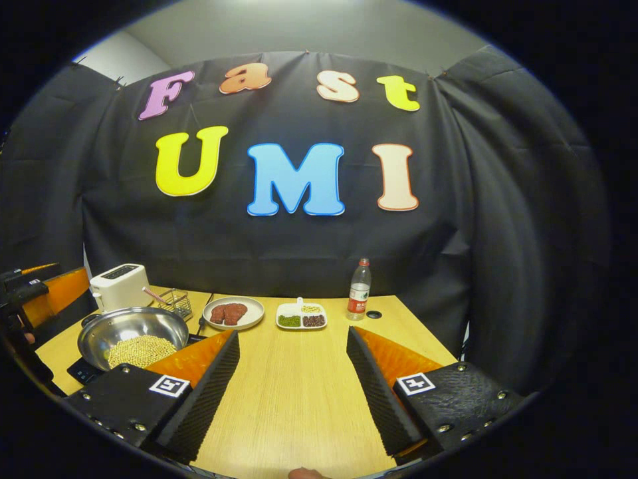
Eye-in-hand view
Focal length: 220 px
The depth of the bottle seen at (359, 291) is 634 mm.
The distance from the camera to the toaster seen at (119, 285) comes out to 411 mm.
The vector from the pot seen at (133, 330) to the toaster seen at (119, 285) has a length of 184 mm.
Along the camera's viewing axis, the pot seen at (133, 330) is 336 mm out.
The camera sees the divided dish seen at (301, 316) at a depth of 643 mm.
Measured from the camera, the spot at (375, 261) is 810 mm away.
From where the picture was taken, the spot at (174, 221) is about 707 mm away.
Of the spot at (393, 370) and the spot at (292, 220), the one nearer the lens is the spot at (393, 370).
